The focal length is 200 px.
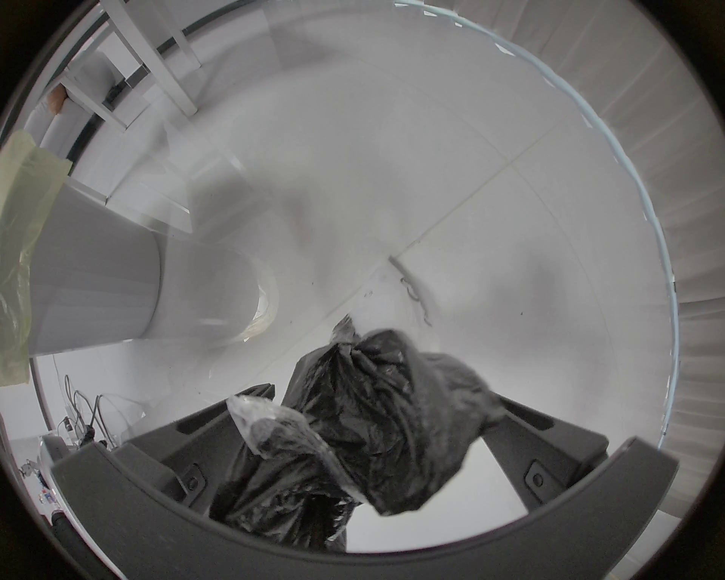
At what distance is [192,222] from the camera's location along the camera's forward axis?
0.675 feet

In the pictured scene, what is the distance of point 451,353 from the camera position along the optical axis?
0.622 feet

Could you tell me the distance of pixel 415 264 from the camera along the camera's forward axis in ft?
0.65

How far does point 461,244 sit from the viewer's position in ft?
0.66

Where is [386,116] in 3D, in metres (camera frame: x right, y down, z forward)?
(0.034, -0.243, 0.217)

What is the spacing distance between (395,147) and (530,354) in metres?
0.31

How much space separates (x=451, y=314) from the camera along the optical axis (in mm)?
194

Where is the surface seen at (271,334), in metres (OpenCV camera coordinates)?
(-0.096, 0.046, 0.193)

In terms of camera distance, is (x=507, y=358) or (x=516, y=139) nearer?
(x=507, y=358)

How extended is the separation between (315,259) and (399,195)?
11.8 cm

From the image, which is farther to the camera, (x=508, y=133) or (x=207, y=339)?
(x=508, y=133)

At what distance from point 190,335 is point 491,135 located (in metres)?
0.51

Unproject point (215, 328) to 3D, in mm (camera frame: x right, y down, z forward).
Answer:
(-172, 44, 193)

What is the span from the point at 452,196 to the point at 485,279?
0.341ft

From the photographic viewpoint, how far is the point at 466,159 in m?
0.21

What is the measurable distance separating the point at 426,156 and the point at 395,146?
0.135 ft

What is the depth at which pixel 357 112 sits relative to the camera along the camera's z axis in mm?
218

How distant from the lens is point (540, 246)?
0.20m

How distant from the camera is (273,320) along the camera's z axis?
194 mm

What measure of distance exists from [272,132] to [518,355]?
1.434ft
